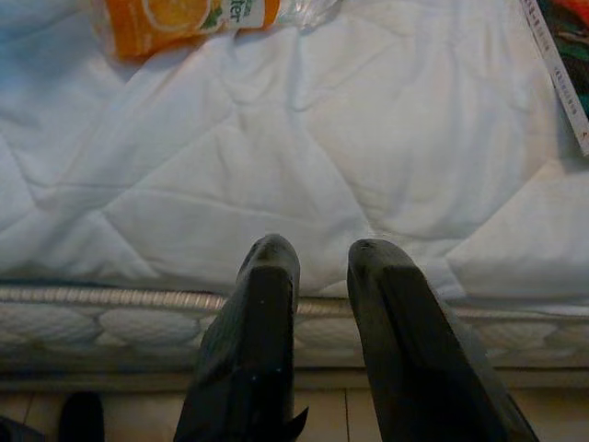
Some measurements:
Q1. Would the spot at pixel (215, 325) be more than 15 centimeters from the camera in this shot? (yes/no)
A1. No.

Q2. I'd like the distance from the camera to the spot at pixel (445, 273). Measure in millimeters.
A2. I'd say 223 millimeters.

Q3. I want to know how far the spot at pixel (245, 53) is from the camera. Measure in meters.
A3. Estimated at 0.210 meters.

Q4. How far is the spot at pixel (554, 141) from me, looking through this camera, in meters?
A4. 0.214 meters from the camera.

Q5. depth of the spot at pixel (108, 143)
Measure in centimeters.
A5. I'd estimate 19.2 centimeters.

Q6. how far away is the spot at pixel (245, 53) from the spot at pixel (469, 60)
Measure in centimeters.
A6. Just about 13.4 centimeters.

